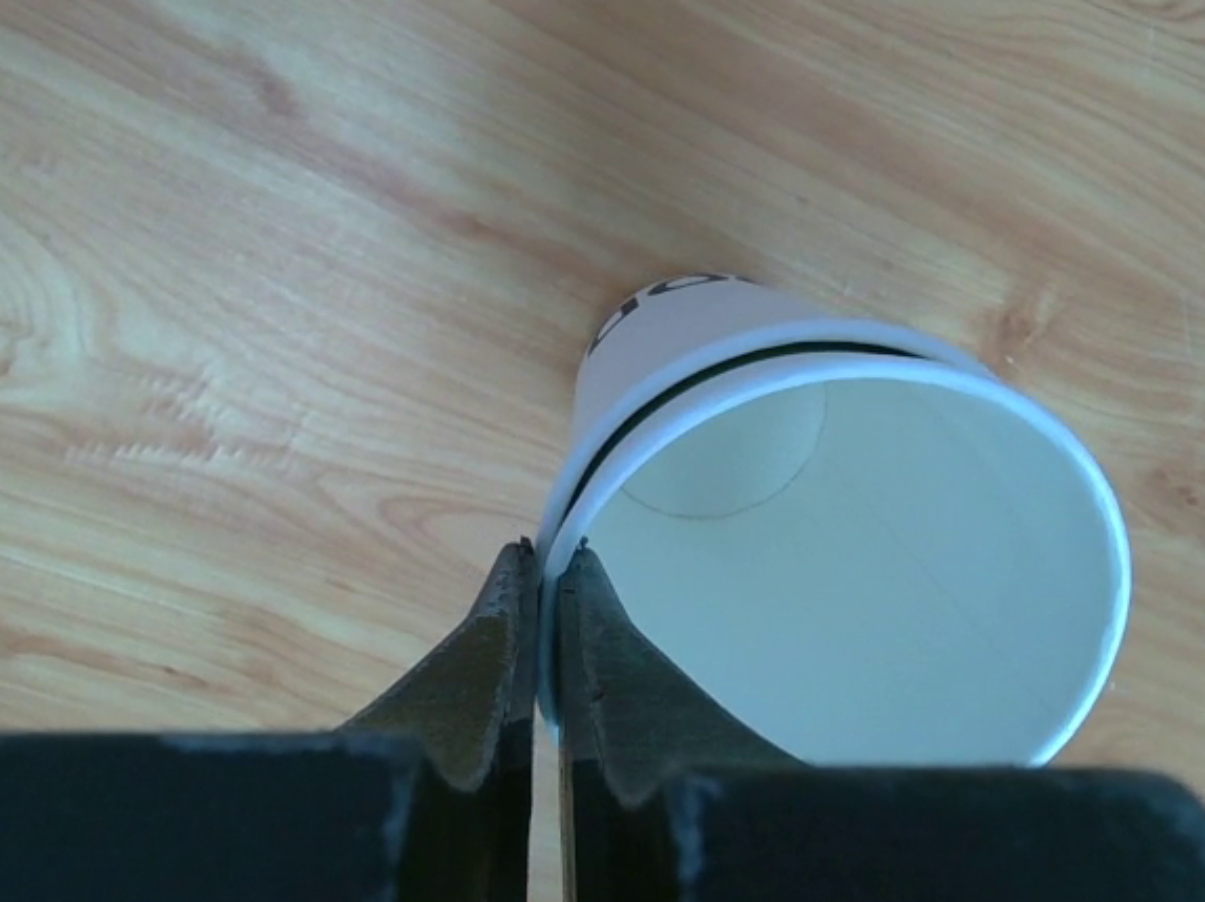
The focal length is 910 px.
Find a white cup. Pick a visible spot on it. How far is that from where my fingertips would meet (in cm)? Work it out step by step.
Where the fingertips would meet: at (551, 562), depth ≈ 14.9 cm
White cup: at (842, 510), depth ≈ 20.1 cm
Forward = object depth - fingertip depth = 20.1 - 14.9 = 5.2 cm
Right of the fingertips ≈ 6.4 cm
Down from the fingertips ≈ -0.5 cm
Straight-line distance = √(forward² + right² + down²) = √(5.2² + 6.4² + (-0.5)²) = 8.3 cm
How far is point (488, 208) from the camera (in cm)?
23.2
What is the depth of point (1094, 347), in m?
0.27
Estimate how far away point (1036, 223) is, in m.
0.25
